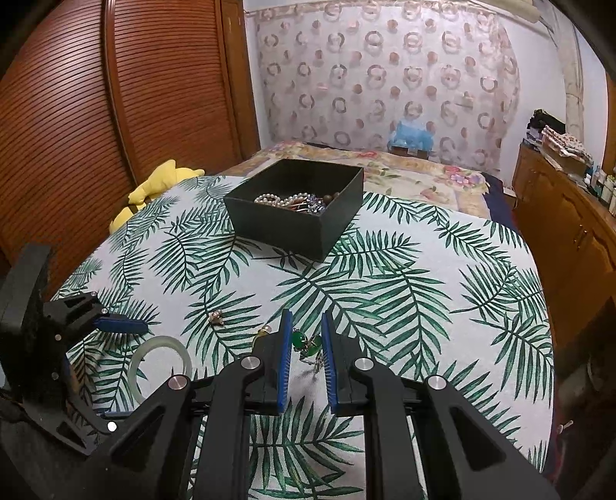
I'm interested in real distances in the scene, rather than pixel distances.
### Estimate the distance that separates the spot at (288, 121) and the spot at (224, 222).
About 214.1 centimetres.

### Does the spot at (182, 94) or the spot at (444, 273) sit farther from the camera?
The spot at (182, 94) is more distant.

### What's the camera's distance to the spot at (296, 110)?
That's 192.4 centimetres.

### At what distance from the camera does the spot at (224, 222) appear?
That's 32.7 centimetres.

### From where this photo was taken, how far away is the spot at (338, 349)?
8.9 centimetres.

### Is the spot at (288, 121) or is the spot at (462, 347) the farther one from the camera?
The spot at (288, 121), it's more distant.

